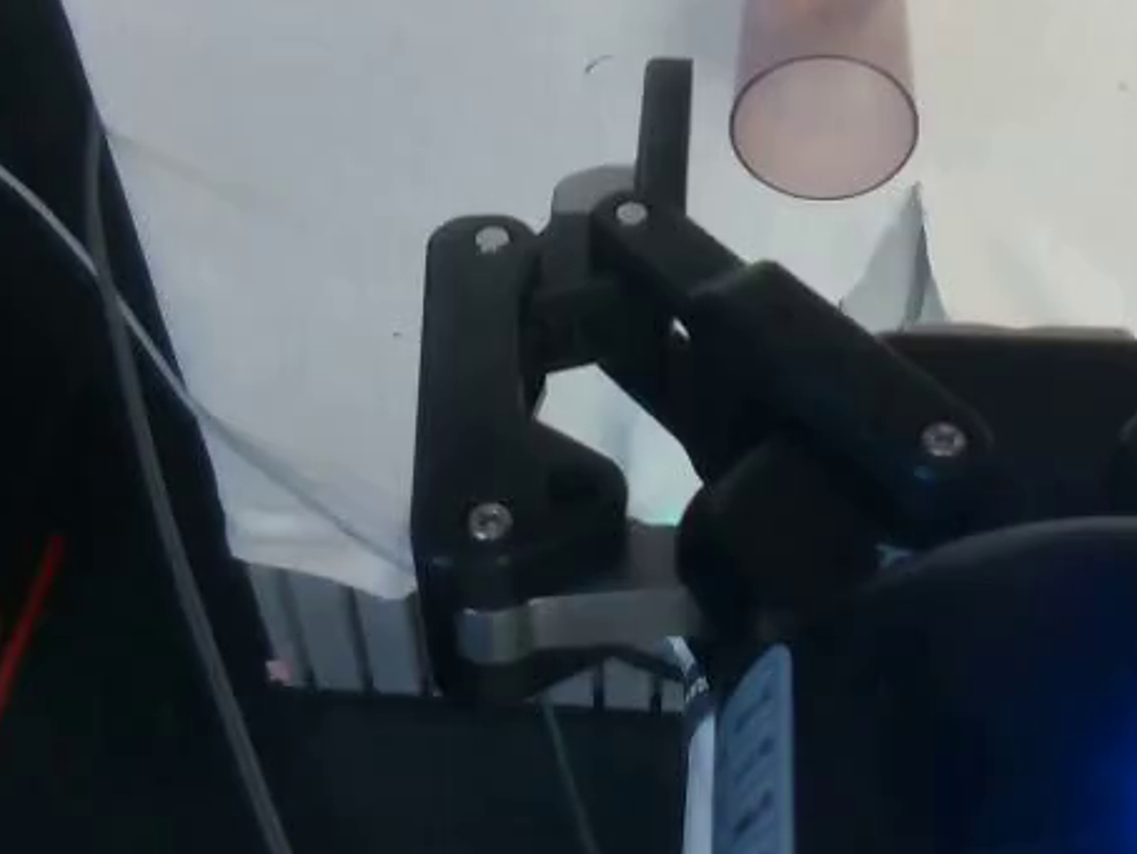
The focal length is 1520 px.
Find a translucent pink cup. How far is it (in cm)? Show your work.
Location: (822, 68)
Opposite edges: (737, 58), (910, 58)
Apparent size = 910 − 737 = 173 px
Actual size ≈ 6.2 cm
Distance from the camera = focal length × actual size / apparent size = 1520 × 6.2 / 173 = 54.5 cm
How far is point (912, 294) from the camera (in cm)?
73.6
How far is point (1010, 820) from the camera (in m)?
0.101
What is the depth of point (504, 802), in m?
1.068
